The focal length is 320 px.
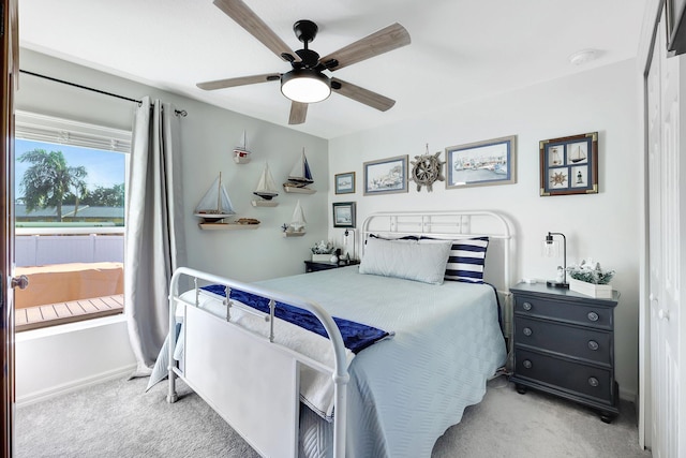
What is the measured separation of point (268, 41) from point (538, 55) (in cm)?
180

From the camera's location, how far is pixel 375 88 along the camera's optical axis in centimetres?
265

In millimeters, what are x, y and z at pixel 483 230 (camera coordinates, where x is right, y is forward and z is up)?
(1280, 2889, -10)

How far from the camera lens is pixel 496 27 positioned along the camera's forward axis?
185cm

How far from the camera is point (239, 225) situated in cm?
318

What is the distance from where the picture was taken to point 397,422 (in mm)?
1267

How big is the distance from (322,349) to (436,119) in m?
2.71

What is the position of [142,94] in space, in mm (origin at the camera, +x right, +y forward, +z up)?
(-1667, 2639, 1111)

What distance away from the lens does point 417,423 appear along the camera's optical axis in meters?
1.36

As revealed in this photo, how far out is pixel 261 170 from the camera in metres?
3.49

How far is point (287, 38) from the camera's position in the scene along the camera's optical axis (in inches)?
77.9

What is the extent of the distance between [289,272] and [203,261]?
106 cm

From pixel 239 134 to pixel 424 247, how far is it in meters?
2.18

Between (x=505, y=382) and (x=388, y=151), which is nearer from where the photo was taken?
(x=505, y=382)

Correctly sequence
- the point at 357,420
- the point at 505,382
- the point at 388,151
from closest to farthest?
the point at 357,420
the point at 505,382
the point at 388,151

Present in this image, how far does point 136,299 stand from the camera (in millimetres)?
2502

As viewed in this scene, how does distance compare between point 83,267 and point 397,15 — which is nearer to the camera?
point 397,15

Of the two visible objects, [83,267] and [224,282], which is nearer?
[224,282]

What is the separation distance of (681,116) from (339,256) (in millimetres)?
3213

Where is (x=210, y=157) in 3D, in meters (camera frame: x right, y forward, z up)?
(-1.28, 3.06, 0.69)

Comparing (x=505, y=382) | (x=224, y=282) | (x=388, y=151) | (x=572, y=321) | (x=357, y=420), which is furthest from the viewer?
(x=388, y=151)

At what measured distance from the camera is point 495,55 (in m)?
2.15

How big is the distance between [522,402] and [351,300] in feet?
4.53
